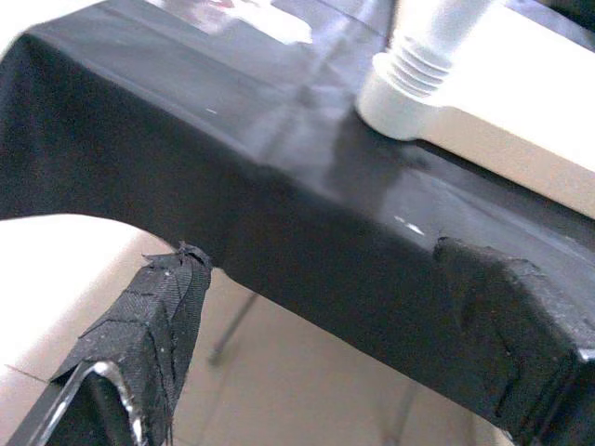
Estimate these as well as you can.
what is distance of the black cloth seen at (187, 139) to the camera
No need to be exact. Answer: Roughly 22 centimeters.
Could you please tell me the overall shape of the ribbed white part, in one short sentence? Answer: It is roughly cylindrical.
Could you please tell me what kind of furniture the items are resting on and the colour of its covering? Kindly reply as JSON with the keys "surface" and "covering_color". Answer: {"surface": "table", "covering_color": "black"}
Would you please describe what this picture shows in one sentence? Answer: A gripper with two dark, textured fingers is in front of a table draped in a black covering, with a ribbed white part and a pale slab-like object on top.
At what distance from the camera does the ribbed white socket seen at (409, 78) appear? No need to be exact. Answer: Roughly 24 centimeters.
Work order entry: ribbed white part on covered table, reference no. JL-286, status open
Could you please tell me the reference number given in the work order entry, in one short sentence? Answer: The reference number is JL-286.
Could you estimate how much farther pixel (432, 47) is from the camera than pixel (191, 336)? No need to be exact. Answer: Roughly 14 centimeters.
